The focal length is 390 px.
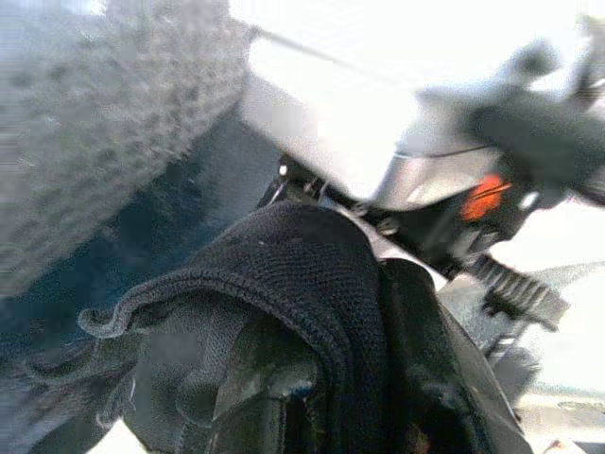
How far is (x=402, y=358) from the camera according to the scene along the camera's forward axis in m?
0.060

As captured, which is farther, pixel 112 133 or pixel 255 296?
pixel 112 133

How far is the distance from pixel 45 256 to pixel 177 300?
0.162 ft

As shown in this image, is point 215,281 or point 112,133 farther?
point 112,133

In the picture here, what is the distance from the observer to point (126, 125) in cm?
10.1

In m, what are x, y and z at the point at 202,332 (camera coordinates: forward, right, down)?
(0.082, -0.023, 0.022)

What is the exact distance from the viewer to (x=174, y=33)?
0.095 meters

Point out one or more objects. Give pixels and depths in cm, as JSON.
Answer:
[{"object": "dark knitted cloth", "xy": [285, 274], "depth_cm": 6.4}]

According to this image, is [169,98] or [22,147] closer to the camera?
[22,147]

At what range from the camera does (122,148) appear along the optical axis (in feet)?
0.344

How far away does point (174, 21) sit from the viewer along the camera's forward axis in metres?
0.093

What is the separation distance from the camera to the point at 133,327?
9.4 centimetres

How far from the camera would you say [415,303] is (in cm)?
6.9

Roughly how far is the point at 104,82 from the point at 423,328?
0.086 metres

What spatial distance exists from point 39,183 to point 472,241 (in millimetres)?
114

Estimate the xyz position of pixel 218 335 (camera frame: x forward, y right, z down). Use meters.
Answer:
(0.078, -0.018, 0.022)

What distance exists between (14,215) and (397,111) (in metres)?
0.085

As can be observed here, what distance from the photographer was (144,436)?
10.1 centimetres
